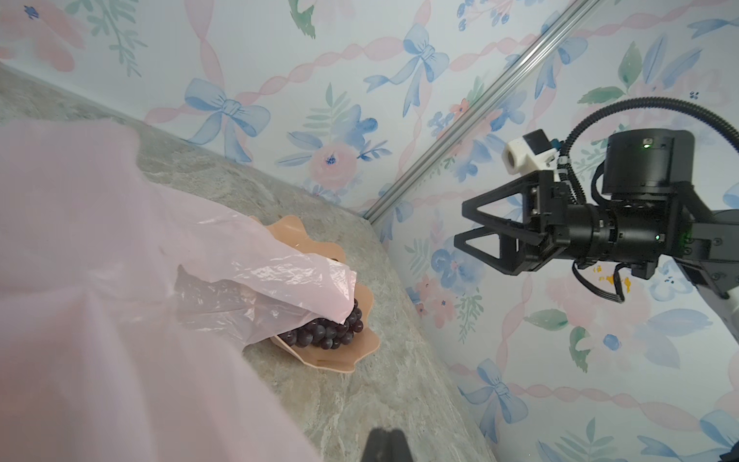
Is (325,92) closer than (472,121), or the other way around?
(325,92)

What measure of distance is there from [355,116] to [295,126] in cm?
13.7

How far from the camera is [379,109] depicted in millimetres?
763

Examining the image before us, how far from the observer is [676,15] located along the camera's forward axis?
2.203 ft

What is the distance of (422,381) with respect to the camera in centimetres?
64.6

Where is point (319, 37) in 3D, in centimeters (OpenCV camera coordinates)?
(-8.4, -30.9, 59.3)

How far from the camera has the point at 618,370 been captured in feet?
2.00

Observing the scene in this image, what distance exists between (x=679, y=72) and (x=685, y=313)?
458 mm

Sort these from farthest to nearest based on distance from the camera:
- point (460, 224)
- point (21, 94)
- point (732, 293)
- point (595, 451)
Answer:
point (460, 224)
point (595, 451)
point (21, 94)
point (732, 293)

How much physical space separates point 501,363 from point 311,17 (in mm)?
770

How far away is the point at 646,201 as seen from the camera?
31.9 cm

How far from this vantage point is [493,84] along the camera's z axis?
0.86 metres

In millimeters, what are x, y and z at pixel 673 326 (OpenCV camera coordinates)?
(583, 172, 572)

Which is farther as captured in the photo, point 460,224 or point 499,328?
point 460,224

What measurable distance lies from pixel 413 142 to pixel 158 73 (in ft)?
1.86

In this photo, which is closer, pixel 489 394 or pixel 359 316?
pixel 359 316

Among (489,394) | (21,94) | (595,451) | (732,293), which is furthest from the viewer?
(489,394)

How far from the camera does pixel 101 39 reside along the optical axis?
0.47 m

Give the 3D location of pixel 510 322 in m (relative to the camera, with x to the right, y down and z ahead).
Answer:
(0.342, 0.209, 0.753)

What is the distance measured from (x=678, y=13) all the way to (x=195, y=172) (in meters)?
0.99

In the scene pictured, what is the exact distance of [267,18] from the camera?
0.54 m

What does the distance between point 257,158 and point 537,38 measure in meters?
0.72

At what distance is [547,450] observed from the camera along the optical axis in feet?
2.15
